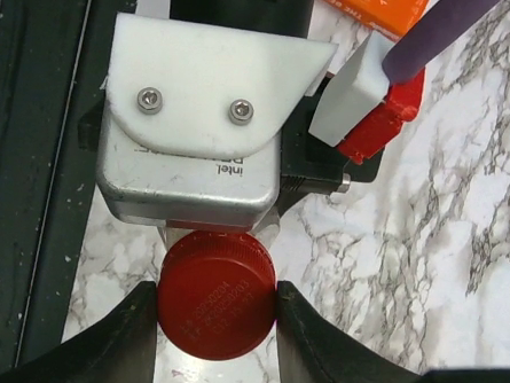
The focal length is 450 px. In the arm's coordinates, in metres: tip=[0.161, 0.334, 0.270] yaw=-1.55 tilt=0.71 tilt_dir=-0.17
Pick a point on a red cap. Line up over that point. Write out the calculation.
Red cap: at (217, 289)
Going straight down, the gripper lands at: (218, 291)
Offset right in the picture ≈ -0.002 m
Offset up in the picture ≈ 0.004 m
Picture right, in the arm's axes = (cos(yaw), sin(yaw)) = (cos(-1.55), sin(-1.55)) = (0.021, -1.000)
Picture up, in the arm's axes = (-sin(yaw), cos(yaw)) = (1.000, 0.021)
Move = offset right × picture right + offset up × picture up = -0.002 × (0.021, -1.000) + 0.004 × (1.000, 0.021) = (0.004, 0.002) m
Target = tip + move = (0.161, 0.334) + (0.004, 0.002) = (0.165, 0.336) m
Length of the move = √(0.004² + 0.002²) = 0.004 m
Already lined up (within 0.02 m)? 0.004 < 0.02, so yes
